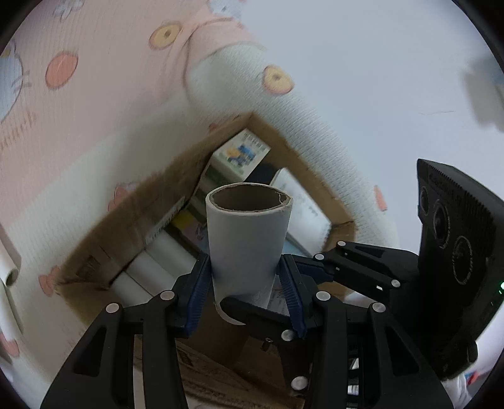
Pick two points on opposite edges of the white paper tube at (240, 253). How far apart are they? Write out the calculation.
Physical span: about 4.1 cm
Edges: (210, 255), (281, 251)
Span in the image = sqrt((281 - 210)^2 + (255 - 251)^2) = 71 px
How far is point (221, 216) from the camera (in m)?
0.09
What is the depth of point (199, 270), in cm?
9.9
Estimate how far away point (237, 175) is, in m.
0.21
